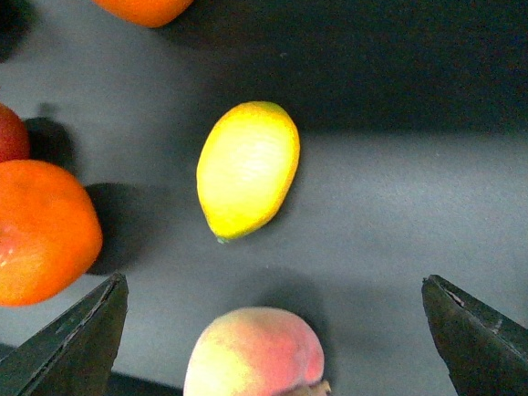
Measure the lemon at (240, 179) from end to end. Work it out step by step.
True span ≈ 8.3 cm
Opposite edges: (216, 235), (273, 103)
Apparent span = √((273 − 216)² + (235 − 103)²) = 144 px
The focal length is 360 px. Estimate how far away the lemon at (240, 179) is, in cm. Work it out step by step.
Distance from the camera = focal length × true span / apparent span = 360 × 8.3 / 144 = 20.8 cm
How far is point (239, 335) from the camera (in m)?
0.179
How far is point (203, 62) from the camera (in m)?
0.272
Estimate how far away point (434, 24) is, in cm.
22.4
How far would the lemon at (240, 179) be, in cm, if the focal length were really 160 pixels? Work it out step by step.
Distance from the camera = focal length × true span / apparent span = 160 × 8.3 / 144 = 9.2 cm
